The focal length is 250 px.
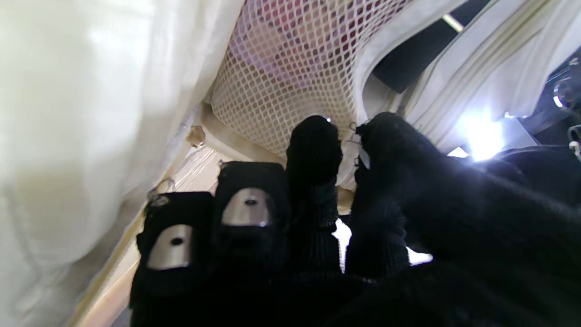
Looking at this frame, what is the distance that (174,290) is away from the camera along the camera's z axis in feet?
0.211

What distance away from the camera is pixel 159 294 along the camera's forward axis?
0.064 meters

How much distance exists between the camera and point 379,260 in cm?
9.4

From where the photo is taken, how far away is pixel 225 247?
2.67 inches

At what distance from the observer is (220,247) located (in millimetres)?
68
